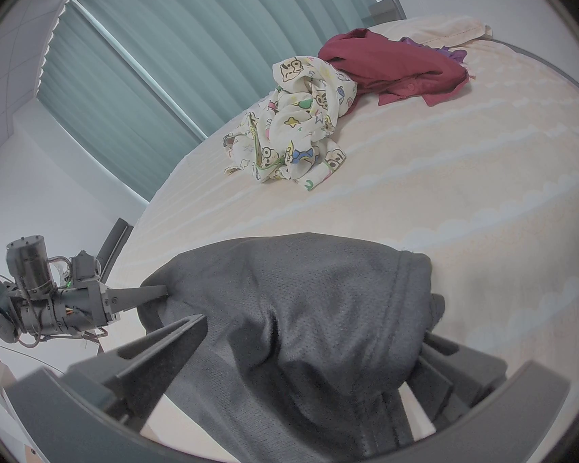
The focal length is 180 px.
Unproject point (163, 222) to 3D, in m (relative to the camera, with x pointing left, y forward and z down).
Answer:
(0.431, 0.516, -0.031)

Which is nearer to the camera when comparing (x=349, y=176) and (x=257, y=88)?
(x=349, y=176)

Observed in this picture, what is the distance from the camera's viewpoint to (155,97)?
3.518 feet

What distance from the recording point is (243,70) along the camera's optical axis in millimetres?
1011

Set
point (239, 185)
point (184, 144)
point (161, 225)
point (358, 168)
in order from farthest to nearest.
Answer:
point (184, 144), point (161, 225), point (239, 185), point (358, 168)

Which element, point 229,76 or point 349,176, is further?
point 229,76

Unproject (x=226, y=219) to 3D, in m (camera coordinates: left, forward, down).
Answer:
(0.101, 0.272, -0.018)

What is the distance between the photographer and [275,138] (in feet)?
0.690

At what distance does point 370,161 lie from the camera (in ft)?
0.585

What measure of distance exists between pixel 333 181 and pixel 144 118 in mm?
2093

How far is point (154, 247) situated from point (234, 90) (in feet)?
4.526

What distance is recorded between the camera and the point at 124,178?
1.790 m

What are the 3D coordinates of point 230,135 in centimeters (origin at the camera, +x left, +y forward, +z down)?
(13.0, 34.7, -21.2)

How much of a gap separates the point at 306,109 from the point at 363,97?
15.6cm

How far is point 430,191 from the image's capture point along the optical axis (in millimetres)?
124

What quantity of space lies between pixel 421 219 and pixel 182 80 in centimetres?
180.7

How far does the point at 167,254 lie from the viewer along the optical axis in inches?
13.46

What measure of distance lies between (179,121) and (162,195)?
3.225 feet

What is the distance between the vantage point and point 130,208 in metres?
1.887

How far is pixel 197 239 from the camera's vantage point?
0.965 ft

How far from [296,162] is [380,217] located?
115mm

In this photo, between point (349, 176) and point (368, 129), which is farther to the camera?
point (368, 129)

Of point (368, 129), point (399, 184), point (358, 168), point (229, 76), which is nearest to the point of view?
point (399, 184)
